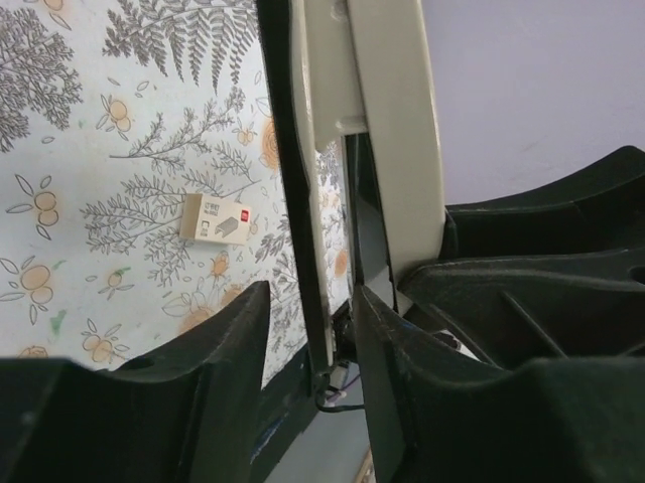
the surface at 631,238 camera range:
16.6 cm
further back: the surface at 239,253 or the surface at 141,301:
the surface at 239,253
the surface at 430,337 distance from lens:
9.2 cm
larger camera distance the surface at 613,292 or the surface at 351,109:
the surface at 613,292
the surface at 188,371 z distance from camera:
6.6 cm
